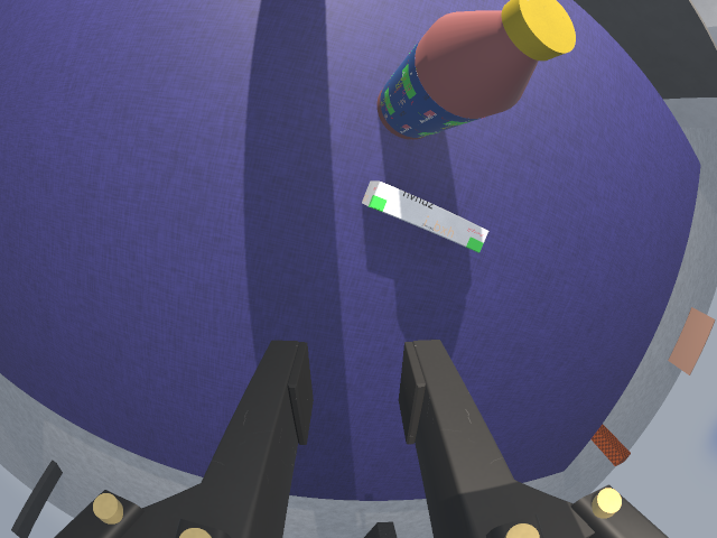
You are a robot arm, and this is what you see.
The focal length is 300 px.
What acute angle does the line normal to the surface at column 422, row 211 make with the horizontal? 90 degrees.
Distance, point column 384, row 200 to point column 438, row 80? 112 mm.
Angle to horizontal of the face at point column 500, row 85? 64 degrees.
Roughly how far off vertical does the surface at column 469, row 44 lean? 26 degrees.
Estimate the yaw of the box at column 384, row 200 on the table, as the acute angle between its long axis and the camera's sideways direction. 21 degrees.
